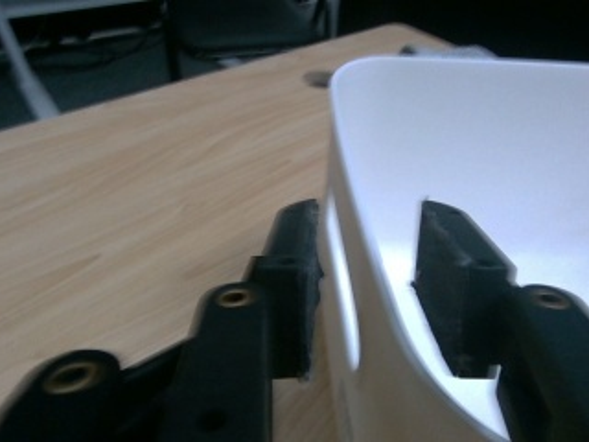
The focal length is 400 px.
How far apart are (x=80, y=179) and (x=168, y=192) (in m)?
0.076

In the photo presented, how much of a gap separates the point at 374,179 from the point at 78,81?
178.2cm

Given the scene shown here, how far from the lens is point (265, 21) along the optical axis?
107.6 cm

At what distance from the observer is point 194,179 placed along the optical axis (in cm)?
35.1

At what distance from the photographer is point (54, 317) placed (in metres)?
0.255

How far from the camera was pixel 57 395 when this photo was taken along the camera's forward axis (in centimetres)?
5.7

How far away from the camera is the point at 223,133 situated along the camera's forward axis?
40.3 cm

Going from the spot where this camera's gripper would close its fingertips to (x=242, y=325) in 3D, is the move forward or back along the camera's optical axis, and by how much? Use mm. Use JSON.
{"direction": "back", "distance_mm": 47}

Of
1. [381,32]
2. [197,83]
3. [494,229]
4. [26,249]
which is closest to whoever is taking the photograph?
[494,229]

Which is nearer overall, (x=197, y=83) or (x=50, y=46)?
(x=197, y=83)

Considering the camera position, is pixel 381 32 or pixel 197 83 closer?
pixel 197 83

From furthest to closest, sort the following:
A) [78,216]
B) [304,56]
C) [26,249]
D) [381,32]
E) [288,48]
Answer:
1. [288,48]
2. [381,32]
3. [304,56]
4. [78,216]
5. [26,249]

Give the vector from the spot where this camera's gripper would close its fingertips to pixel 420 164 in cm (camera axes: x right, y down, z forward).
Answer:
(5.6, -4.2, 12.3)

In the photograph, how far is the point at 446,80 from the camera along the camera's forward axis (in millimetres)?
204

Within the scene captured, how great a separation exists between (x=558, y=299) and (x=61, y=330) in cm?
26.4

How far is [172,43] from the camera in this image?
3.408ft

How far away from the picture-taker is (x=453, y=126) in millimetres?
221

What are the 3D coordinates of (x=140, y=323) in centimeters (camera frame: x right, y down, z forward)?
(-9.3, 6.3, 25.3)

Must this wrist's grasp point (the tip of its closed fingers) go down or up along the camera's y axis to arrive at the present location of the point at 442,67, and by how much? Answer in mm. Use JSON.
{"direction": "up", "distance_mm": 87}

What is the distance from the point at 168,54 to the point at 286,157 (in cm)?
84.3

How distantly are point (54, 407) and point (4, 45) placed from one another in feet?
6.129

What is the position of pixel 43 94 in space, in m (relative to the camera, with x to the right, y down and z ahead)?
(-0.915, -0.463, 1.547)

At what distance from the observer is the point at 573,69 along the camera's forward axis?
205 millimetres

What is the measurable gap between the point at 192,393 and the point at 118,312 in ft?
0.751

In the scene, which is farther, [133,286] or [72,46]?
[72,46]

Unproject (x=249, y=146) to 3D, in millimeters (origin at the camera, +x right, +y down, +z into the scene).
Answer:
(-42, -71, 388)

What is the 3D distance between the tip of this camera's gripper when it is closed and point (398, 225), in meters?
0.155
